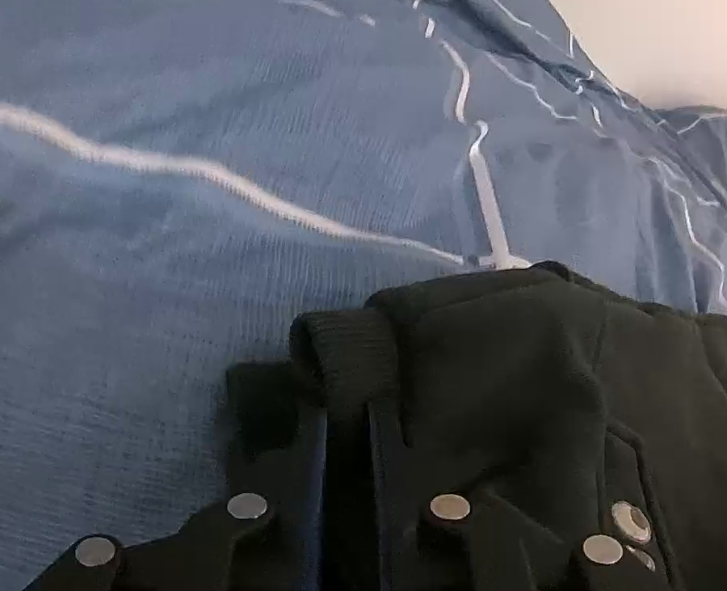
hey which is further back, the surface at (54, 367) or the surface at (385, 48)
the surface at (385, 48)

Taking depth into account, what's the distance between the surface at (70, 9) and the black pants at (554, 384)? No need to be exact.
290 mm

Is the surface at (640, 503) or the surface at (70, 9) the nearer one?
the surface at (640, 503)

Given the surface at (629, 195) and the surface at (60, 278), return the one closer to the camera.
the surface at (60, 278)

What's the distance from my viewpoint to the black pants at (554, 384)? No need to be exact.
132 mm

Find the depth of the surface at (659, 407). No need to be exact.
184 mm

